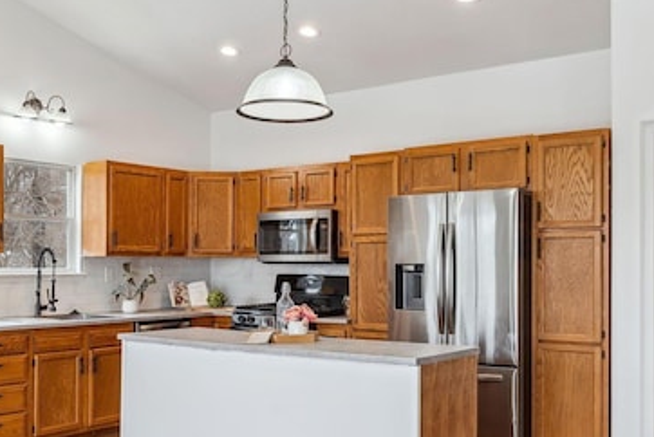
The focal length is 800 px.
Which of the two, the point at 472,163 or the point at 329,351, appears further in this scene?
the point at 472,163

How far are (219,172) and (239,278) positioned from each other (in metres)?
1.01

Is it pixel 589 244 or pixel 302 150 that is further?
pixel 302 150

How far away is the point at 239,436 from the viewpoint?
3.85 m

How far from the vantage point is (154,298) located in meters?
6.97

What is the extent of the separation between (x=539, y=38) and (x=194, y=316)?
335cm

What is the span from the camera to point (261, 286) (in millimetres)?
7211

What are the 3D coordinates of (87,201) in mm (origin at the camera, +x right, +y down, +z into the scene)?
(-1930, -140, 6344)

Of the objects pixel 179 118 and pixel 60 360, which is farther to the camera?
pixel 179 118

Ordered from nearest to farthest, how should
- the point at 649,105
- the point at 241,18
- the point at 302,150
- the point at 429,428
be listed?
the point at 429,428
the point at 649,105
the point at 241,18
the point at 302,150

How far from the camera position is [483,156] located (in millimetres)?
5444

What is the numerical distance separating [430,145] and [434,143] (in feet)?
1.27

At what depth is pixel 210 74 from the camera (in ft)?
22.3

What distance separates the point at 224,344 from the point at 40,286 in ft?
8.84

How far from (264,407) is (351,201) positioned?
2.56m

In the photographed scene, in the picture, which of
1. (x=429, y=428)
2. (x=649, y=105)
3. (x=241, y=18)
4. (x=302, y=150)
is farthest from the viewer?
(x=302, y=150)

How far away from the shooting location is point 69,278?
6269mm

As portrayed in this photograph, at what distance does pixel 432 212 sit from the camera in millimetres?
5334

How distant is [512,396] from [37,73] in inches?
164

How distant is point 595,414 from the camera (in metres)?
4.91

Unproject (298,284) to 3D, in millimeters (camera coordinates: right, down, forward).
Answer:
(-246, 573, 6923)

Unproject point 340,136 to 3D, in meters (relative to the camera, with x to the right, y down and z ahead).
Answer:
(0.11, -0.69, 6.86)

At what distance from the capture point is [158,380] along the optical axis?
4.21m
